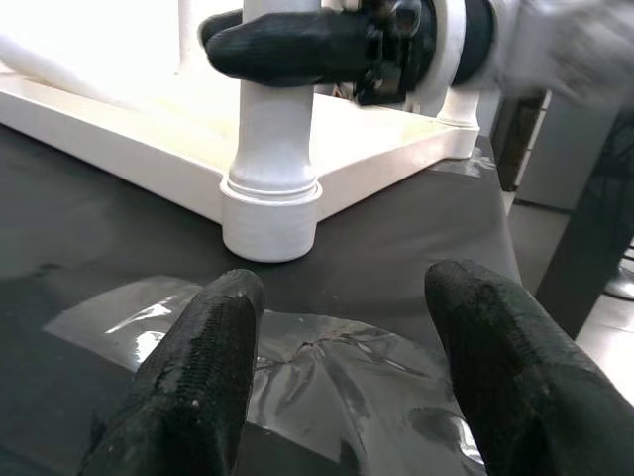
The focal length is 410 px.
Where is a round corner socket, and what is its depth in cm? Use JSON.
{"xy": [267, 228], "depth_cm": 21.9}
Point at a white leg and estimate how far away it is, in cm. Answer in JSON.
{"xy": [271, 190], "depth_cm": 20.9}
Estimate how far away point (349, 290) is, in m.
0.22
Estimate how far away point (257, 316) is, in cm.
9.3
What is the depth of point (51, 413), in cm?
13.2
